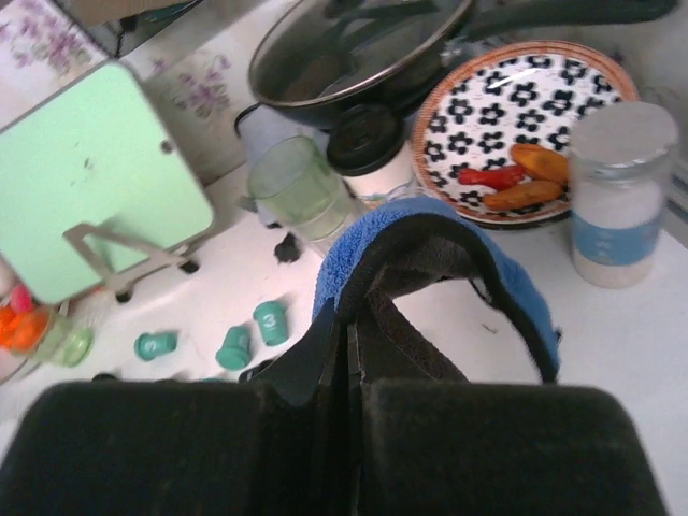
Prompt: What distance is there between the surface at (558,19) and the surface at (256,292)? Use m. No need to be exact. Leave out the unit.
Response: 0.42

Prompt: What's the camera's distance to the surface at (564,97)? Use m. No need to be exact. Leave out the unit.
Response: 0.42

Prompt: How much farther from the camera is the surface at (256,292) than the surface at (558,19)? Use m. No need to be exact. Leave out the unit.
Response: 0.20

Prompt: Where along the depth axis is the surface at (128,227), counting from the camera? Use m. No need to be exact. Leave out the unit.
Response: 0.58

